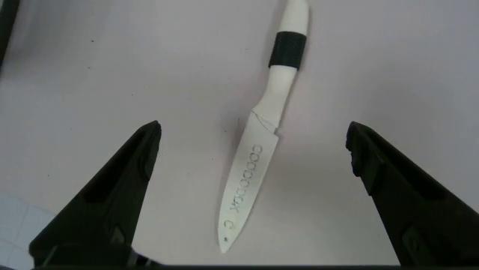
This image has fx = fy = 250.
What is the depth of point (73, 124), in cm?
20.1
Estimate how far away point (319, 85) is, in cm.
16.8
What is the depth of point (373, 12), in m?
0.16
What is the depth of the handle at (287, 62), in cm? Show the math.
Physical size: about 2.0 cm
Edges: (270, 57), (298, 66)
Size in pixels = sqrt((298 - 270)^2 + (66 - 57)^2) = 29 px
Distance from the camera = focal length * physical size / size in pixels = 250 * 2.0 / 29 = 17.2 cm
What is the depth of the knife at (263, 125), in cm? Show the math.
Physical size: about 2.0 cm
Edges: (248, 120), (275, 130)
Size in pixels = sqrt((275 - 248)^2 + (130 - 120)^2) = 29 px
Distance from the camera = focal length * physical size / size in pixels = 250 * 2.0 / 29 = 17.2 cm
